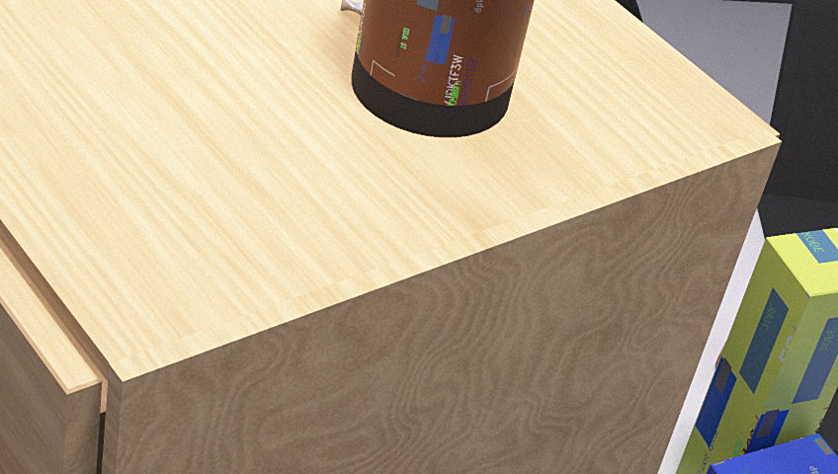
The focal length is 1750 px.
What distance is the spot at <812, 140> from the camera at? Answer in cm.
It's 118.2 cm away.

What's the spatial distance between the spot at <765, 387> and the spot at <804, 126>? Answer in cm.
approx 34.4 cm

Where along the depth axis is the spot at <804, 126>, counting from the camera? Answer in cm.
Somewhere near 118.0 cm.

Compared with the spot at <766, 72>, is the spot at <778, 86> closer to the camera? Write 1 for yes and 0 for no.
1

